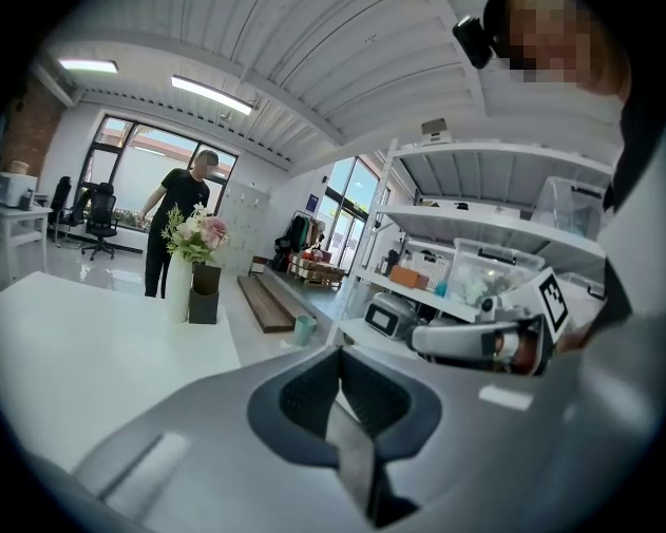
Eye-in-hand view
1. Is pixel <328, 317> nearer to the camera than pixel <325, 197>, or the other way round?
Pixel <328, 317>
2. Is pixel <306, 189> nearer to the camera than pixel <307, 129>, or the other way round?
Pixel <307, 129>
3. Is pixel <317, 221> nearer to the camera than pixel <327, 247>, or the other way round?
Pixel <317, 221>
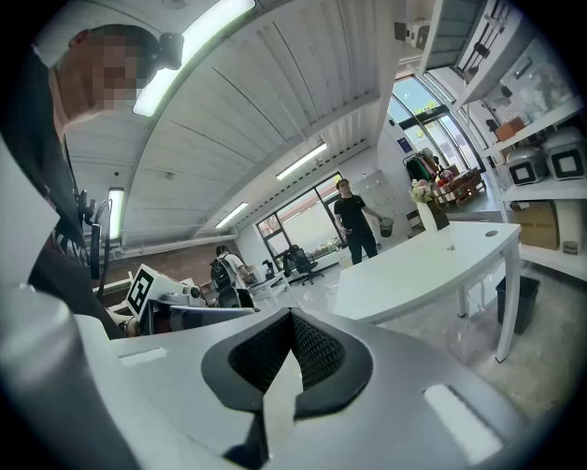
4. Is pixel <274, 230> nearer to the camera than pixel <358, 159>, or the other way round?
Pixel <358, 159>
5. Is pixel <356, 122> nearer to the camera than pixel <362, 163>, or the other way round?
Pixel <356, 122>
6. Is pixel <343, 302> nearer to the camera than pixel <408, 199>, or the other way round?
Pixel <343, 302>
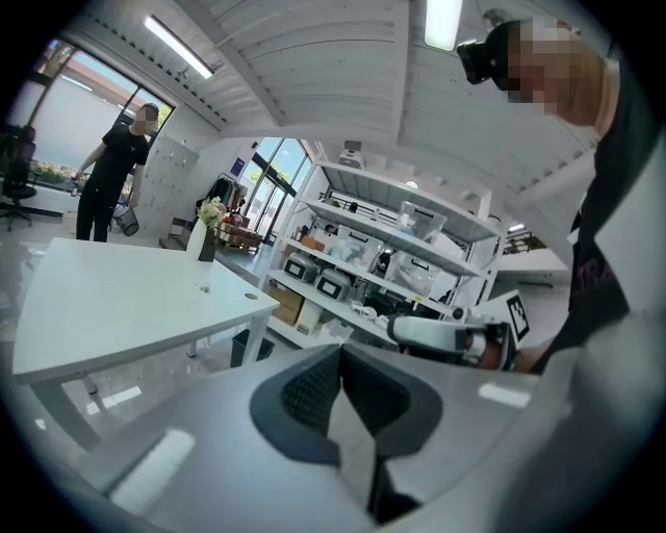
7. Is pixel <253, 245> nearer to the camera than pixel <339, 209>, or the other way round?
Pixel <339, 209>
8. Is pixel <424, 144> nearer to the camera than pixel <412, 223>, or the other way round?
Pixel <412, 223>
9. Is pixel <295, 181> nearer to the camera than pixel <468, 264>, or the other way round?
Pixel <468, 264>
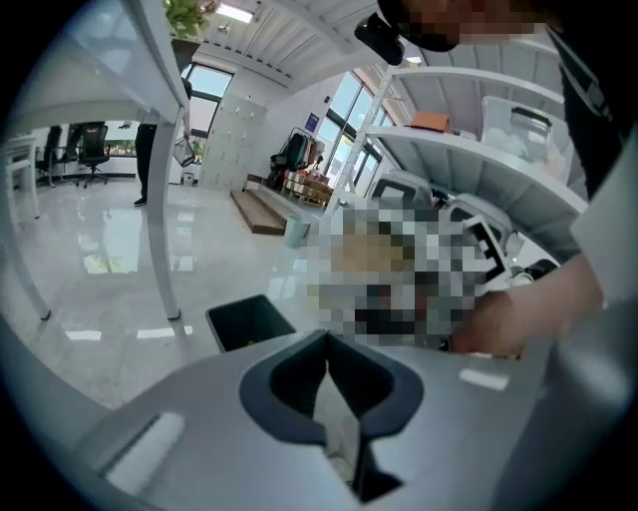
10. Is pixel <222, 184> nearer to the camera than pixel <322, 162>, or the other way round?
Pixel <222, 184>
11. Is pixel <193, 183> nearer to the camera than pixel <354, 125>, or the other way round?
Pixel <193, 183>
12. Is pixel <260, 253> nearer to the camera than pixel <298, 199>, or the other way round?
Pixel <260, 253>
